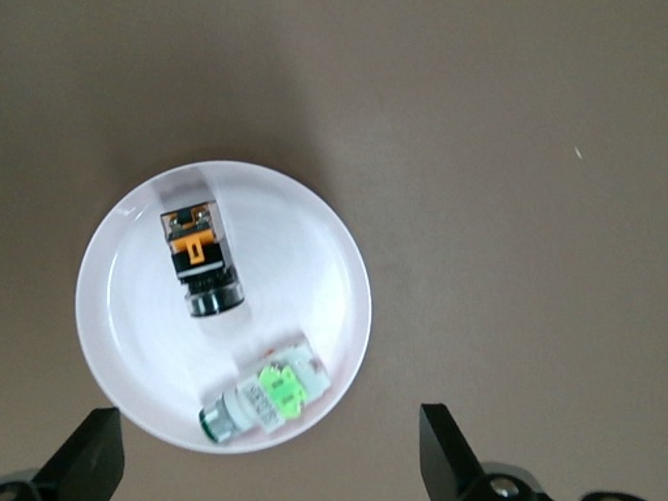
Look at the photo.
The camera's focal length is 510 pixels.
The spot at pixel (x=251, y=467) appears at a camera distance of 13.6 in.
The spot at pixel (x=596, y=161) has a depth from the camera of 13.0 in.
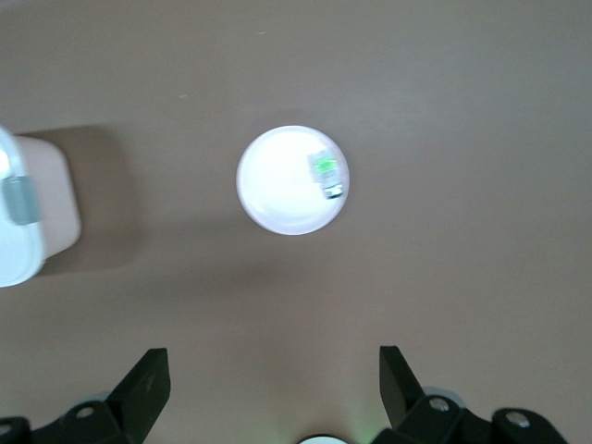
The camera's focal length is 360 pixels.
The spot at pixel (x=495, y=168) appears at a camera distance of 24.0 in.
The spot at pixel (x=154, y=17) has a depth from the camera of 23.0 in.
